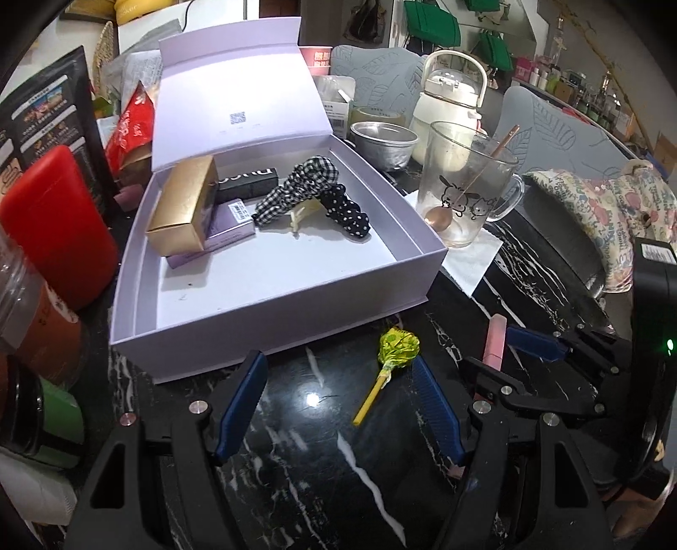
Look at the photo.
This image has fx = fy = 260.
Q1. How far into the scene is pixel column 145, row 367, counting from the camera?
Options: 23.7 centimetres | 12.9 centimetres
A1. 12.9 centimetres

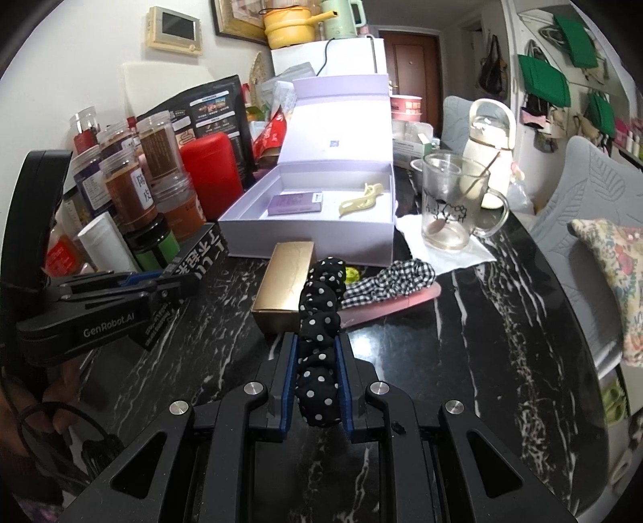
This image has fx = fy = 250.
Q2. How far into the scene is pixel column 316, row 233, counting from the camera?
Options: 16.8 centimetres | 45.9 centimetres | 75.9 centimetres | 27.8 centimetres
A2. 27.8 centimetres

